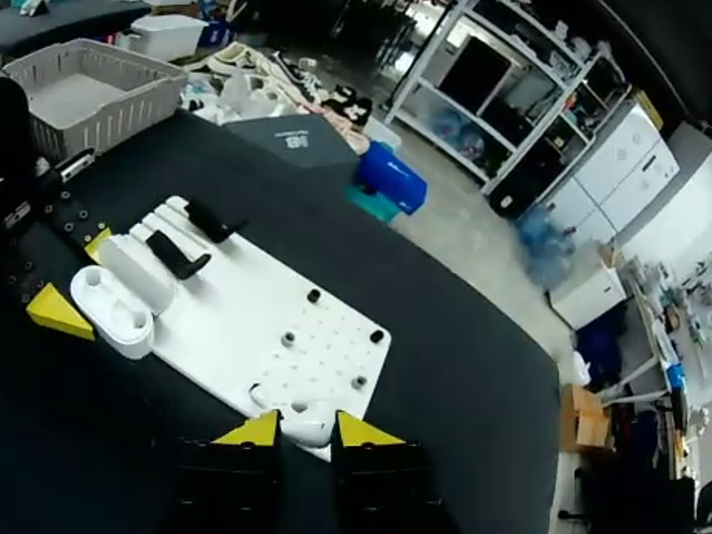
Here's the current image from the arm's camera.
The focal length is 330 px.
Measure pixel (389, 62) to pixel (454, 164), straight line. I need it in m. Tell me briefly.
Answer: Taking depth into account, pixel (389, 62) and pixel (454, 164) are 1.8 m apart.
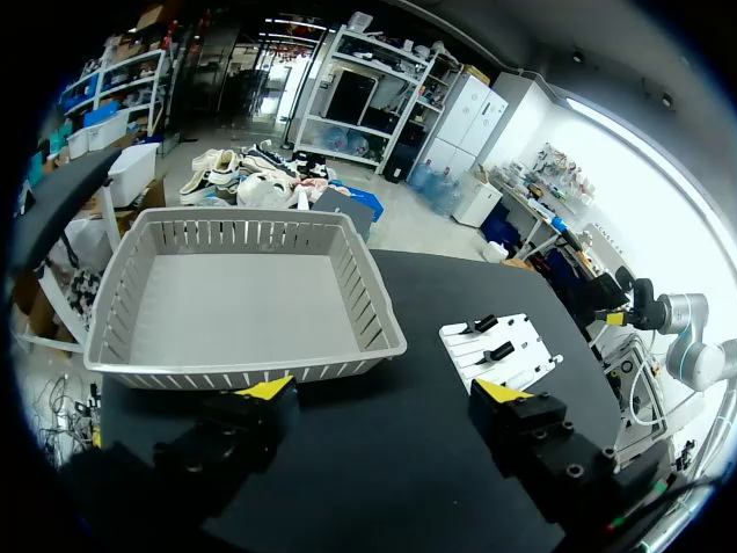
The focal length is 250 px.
Measure pixel (475, 153) to pixel (188, 241), straight line. I need it in m. Tell me briefly.
Answer: Taking depth into account, pixel (475, 153) and pixel (188, 241) are 3.8 m apart.
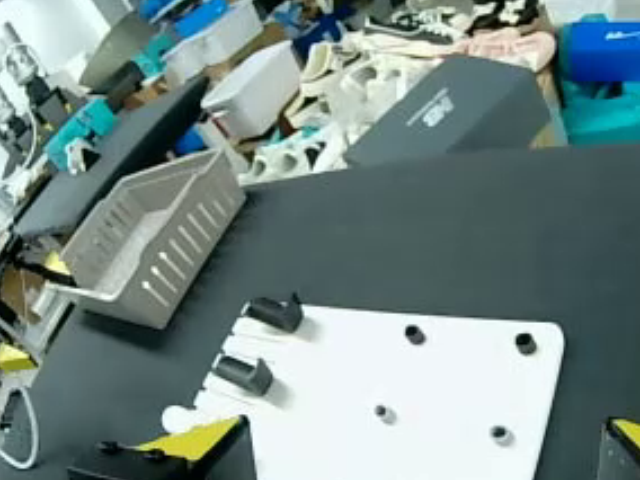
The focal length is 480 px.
Measure pixel (185, 100) to the board near (420, 406), straight line. I need it in m. Tell me briefly.
Answer: Taking depth into account, pixel (185, 100) and the board near (420, 406) are 1.5 m apart.
